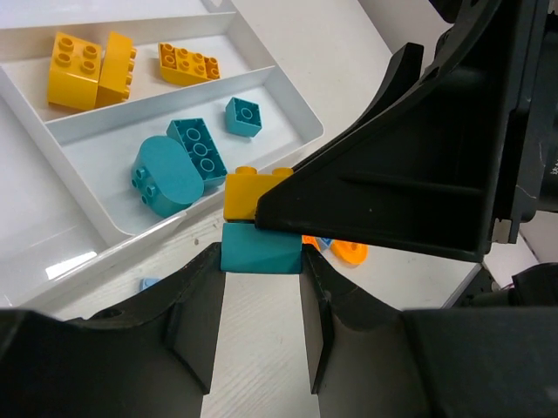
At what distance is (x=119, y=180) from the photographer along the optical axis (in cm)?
27.7

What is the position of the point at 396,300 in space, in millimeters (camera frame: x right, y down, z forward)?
(138, 103, 405)

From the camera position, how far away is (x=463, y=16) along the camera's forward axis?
121 millimetres

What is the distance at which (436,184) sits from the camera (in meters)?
0.122

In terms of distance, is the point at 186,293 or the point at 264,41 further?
the point at 264,41

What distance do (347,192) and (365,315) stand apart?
6.4 cm

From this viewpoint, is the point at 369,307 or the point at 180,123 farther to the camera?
the point at 180,123

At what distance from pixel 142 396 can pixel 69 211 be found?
0.231 meters

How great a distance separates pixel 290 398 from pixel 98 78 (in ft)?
0.987

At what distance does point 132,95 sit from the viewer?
0.314 meters

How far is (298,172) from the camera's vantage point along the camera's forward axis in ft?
0.419

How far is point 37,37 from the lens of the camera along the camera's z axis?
26.4 centimetres

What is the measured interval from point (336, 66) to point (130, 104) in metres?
0.365

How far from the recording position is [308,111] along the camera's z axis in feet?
1.313

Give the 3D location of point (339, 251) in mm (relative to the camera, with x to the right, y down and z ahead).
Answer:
(65, 41, 376)

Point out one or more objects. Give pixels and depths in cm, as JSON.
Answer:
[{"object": "teal lego", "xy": [262, 248], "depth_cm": 13.7}]

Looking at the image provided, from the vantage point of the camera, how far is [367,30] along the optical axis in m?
0.660
